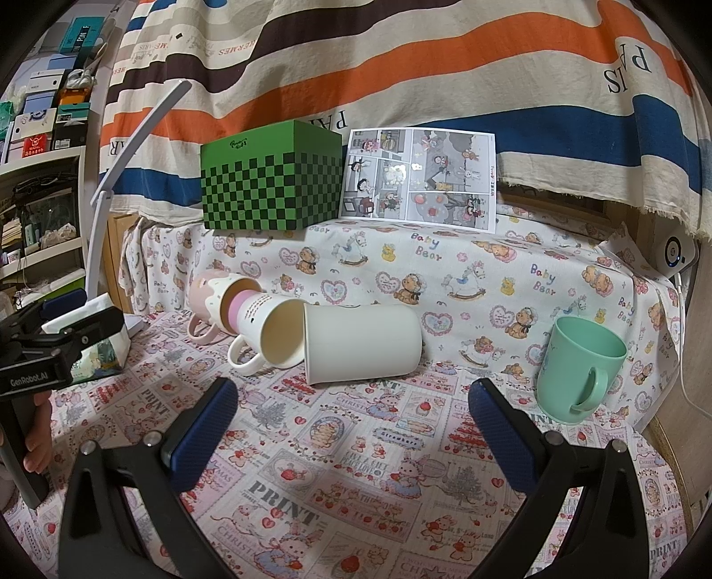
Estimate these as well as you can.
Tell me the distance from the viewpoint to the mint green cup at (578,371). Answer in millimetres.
Around 171 millimetres.

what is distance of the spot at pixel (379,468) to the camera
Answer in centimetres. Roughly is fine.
Around 17 centimetres.

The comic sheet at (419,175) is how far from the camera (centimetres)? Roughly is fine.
Around 34 centimetres.

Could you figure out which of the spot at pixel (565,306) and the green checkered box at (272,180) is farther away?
The green checkered box at (272,180).

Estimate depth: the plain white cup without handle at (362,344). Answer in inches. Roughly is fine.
Around 9 inches.

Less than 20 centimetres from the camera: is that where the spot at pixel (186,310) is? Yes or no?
No.

